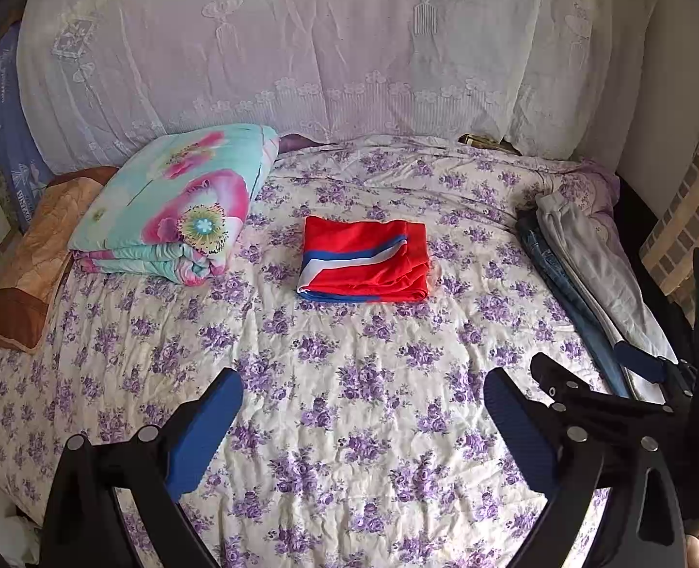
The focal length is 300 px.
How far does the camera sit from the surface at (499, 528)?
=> ~26.4 cm
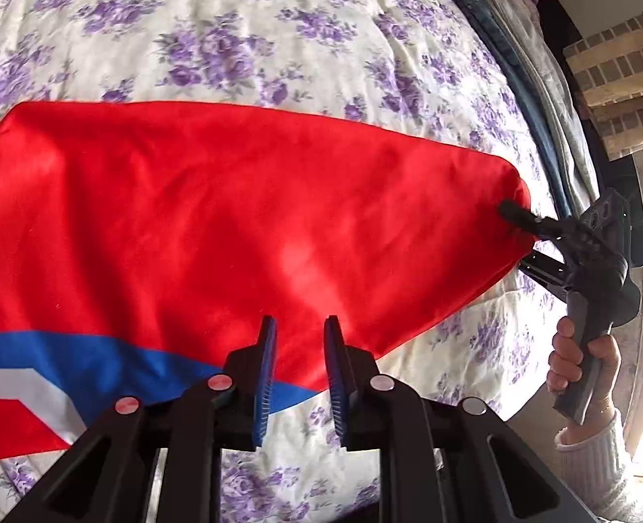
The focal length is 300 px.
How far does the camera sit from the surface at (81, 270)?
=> ~11.9 cm
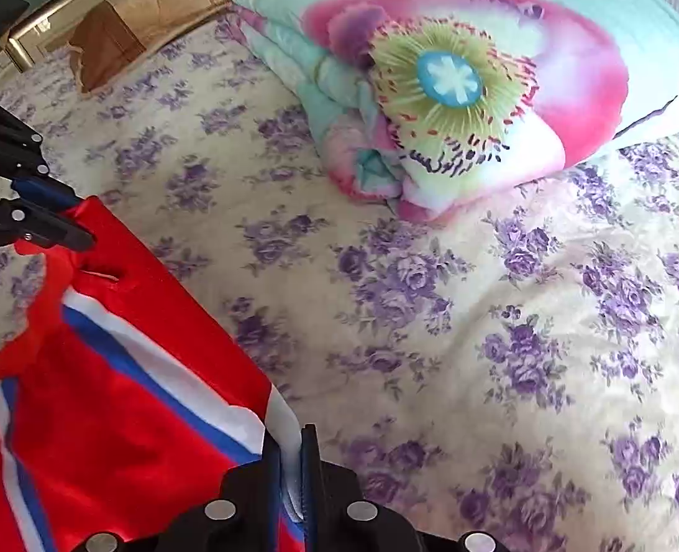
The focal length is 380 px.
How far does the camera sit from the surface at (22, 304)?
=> ~26.7 cm
